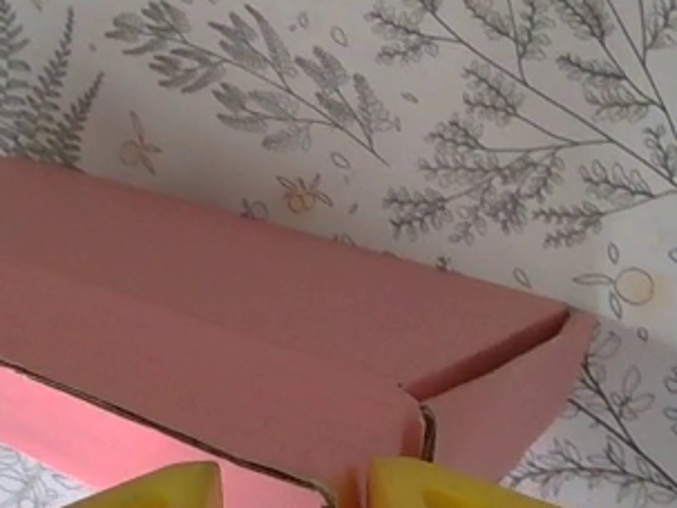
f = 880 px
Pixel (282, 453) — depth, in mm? Approximately 103mm.
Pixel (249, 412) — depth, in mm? Approximately 110mm.
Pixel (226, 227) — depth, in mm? Approximately 238mm.
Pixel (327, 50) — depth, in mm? Approximately 257mm.
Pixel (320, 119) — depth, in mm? Approximately 258mm.
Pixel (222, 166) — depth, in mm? Approximately 271mm.
